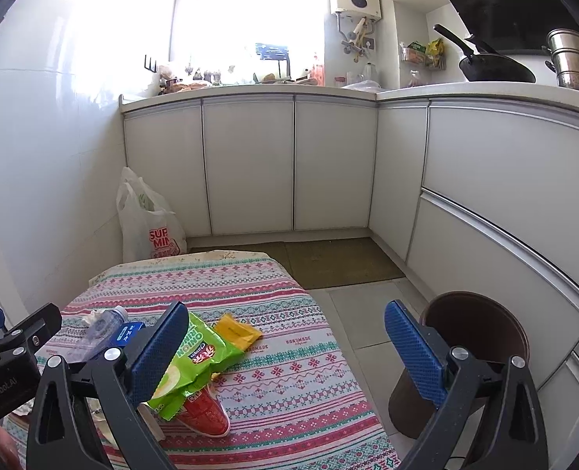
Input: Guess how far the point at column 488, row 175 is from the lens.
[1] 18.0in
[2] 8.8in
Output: [1] 18.0in
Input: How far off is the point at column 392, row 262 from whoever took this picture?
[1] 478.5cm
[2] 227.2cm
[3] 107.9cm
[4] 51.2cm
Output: [3] 107.9cm
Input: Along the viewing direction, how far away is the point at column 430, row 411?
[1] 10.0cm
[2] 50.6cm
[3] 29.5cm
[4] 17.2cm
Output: [3] 29.5cm
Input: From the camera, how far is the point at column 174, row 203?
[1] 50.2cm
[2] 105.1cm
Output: [2] 105.1cm
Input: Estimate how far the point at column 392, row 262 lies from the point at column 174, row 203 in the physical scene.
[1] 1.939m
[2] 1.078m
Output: [2] 1.078m
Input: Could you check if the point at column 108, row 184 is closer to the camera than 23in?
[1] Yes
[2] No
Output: [2] No
